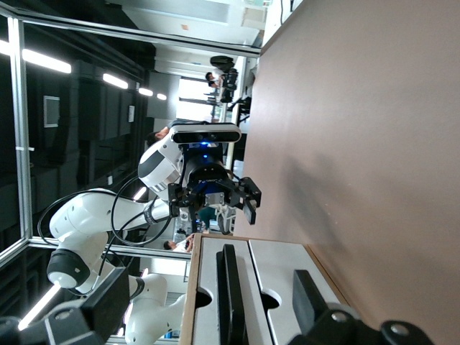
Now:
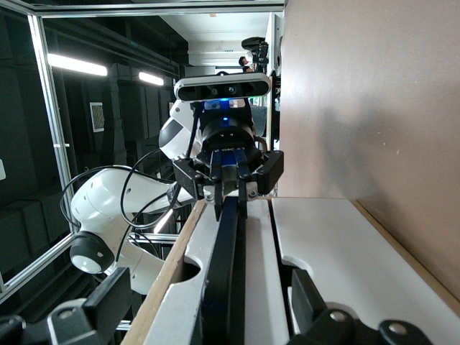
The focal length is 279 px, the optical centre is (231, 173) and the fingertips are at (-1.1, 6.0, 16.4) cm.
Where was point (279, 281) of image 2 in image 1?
[262, 307]
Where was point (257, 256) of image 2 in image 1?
[247, 289]
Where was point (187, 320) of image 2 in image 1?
[213, 332]
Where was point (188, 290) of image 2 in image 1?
[209, 312]
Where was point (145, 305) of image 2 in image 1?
[184, 322]
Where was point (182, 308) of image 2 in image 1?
[209, 324]
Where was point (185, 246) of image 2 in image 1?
[196, 278]
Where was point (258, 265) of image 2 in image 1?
[248, 296]
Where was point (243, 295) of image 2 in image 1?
[244, 316]
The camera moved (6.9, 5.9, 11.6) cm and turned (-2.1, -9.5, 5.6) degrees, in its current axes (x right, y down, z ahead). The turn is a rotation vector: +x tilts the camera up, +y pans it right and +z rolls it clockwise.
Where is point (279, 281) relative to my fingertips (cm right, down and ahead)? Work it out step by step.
In image 1: (262, 307)
Lens distortion: small
Without the rotation = (262, 307) rotated by (2.1, 9.5, -5.6) degrees = (322, 293)
Parallax in x = 322 − 279 = 43 px
Pixels from centre = 322 − 231 = 91 px
Depth = (focal length × move right − pixels from centre × move ahead) ÷ parallax = (279 × 6.9 − 91 × 11.6) ÷ 43 = (1925.1 − 1055.6) ÷ 43 = 869.5 ÷ 43 = 20.2 cm
Right of the camera = (x − centre x) × depth ÷ focal length = (279 − 231) × 20.2 ÷ 279 = 3.5 cm
Down from the camera = (y − centre y) × depth ÷ focal length = (281 − 173) × 20.2 ÷ 279 = 7.8 cm
From the fingertips = (right, down, depth) − fingertips = (3.5, 7.8, 20.2) − (-1.1, 6.0, 16.4) = (4.6, 1.8, 3.8) cm
Between the fingers? no
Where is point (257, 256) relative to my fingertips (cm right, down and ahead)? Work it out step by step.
In image 1: (247, 289)
Lens distortion: small
Without the rotation = (247, 289) rotated by (2.1, 9.5, -5.6) degrees = (305, 276)
Parallax in x = 305 − 257 = 48 px
Pixels from centre = 305 − 231 = 74 px
Depth = (focal length × move right − pixels from centre × move ahead) ÷ parallax = (279 × 6.9 − 74 × 11.6) ÷ 48 = (1925.1 − 858.4) ÷ 48 = 1066.7 ÷ 48 = 22.2 cm
Right of the camera = (x − centre x) × depth ÷ focal length = (257 − 231) × 22.2 ÷ 279 = 2.1 cm
Down from the camera = (y − centre y) × depth ÷ focal length = (256 − 173) × 22.2 ÷ 279 = 6.6 cm
From the fingertips = (right, down, depth) − fingertips = (2.1, 6.6, 22.2) − (-1.1, 6.0, 16.4) = (3.2, 0.6, 5.8) cm
Between the fingers? no
